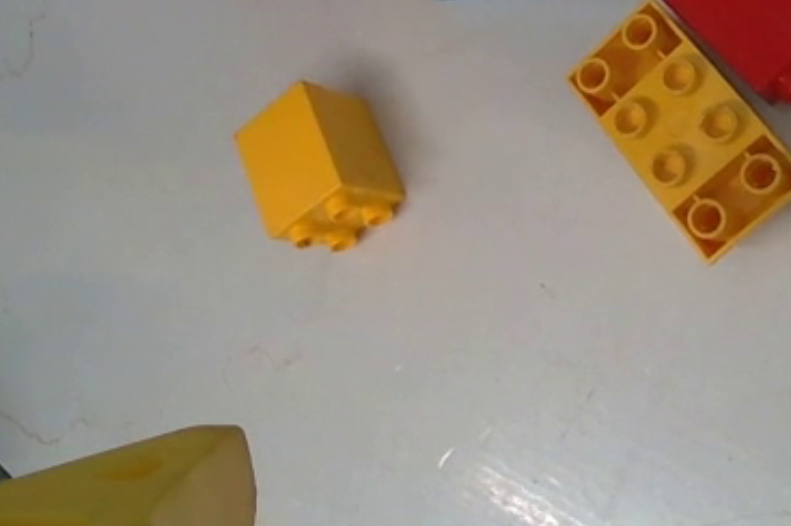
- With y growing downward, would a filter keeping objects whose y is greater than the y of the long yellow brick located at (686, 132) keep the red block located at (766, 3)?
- no
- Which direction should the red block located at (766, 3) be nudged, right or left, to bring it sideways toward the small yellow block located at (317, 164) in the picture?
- left
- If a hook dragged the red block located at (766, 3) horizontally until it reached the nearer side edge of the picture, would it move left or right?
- right
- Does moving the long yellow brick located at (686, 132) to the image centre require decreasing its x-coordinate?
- yes
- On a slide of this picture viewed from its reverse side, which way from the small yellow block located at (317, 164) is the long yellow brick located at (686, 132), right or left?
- left
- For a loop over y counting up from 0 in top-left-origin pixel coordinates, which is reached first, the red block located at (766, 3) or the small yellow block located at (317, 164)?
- the red block
